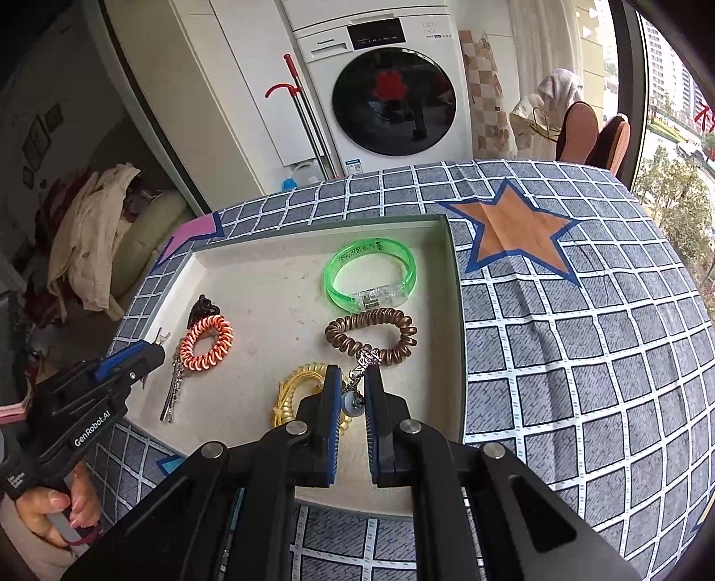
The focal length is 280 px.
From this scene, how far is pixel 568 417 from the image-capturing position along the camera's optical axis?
11.9 cm

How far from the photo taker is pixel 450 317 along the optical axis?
0.566 feet

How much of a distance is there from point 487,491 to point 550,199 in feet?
1.016

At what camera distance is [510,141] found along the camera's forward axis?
0.936 m

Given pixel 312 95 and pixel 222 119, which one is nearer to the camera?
pixel 222 119

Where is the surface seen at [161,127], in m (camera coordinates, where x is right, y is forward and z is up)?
(-0.688, 0.664, 0.649)

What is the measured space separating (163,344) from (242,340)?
120 millimetres

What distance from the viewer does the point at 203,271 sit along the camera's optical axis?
12.08 inches

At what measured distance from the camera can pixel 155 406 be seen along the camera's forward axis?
0.205m

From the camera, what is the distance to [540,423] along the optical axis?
12.5 cm

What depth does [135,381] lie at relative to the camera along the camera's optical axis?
149 mm

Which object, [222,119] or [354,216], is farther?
[222,119]

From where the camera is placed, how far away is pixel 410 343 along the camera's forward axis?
0.554 feet

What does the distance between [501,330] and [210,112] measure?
3.267 ft

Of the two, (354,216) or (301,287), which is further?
(354,216)

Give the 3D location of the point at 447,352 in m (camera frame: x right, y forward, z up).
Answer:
(0.063, 0.170, -0.031)

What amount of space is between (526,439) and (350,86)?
3.784ft
